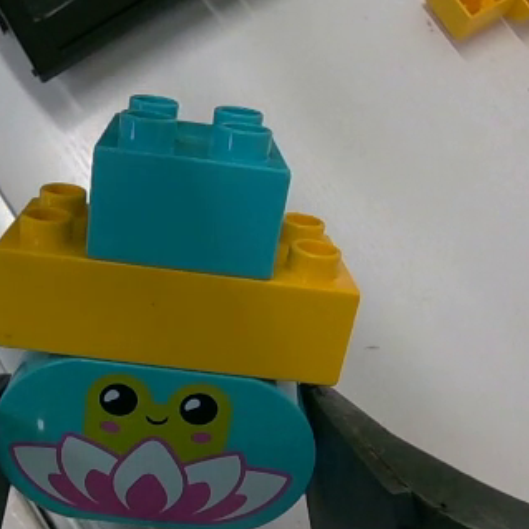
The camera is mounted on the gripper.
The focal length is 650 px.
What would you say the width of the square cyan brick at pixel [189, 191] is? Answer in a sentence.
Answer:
The real-world width of the square cyan brick at pixel [189, 191] is close to 3.2 cm.
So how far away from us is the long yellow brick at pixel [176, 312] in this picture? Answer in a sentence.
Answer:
The distance from the camera to the long yellow brick at pixel [176, 312] is 11.3 cm.
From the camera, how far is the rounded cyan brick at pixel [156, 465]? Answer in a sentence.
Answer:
From the lens, the rounded cyan brick at pixel [156, 465] is about 12.6 cm away.
